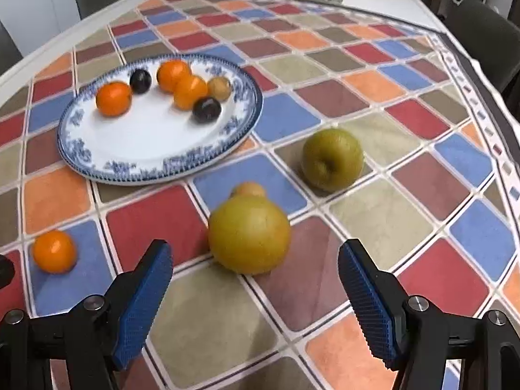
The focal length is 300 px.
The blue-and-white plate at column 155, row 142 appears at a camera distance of 26 cm.
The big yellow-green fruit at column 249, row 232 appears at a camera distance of 16 cm.
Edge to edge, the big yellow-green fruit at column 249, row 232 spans 5 cm.
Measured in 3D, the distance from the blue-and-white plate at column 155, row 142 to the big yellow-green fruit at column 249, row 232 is 15 cm.
